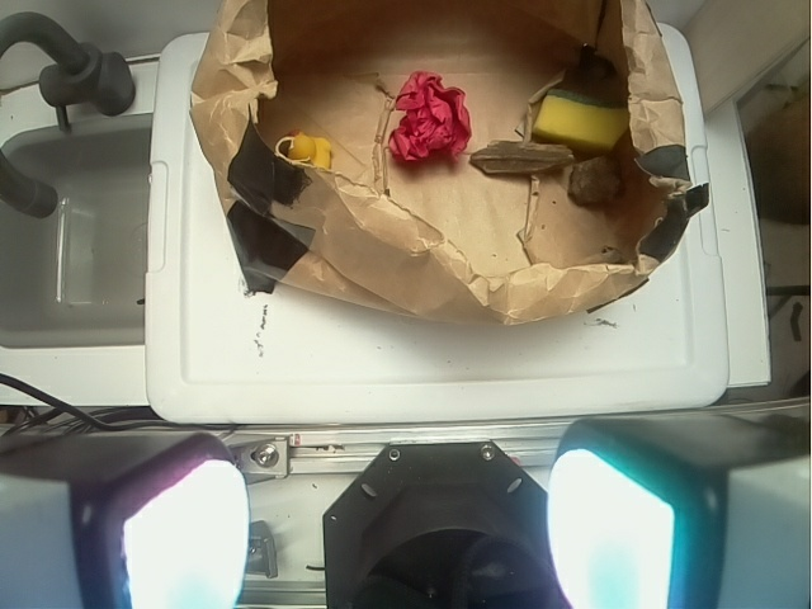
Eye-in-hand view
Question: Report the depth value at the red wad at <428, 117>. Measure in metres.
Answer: 0.268

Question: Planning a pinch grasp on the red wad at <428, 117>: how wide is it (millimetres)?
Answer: 44

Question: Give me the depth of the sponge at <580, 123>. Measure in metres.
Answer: 0.266

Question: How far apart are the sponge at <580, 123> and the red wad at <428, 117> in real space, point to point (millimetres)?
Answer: 100

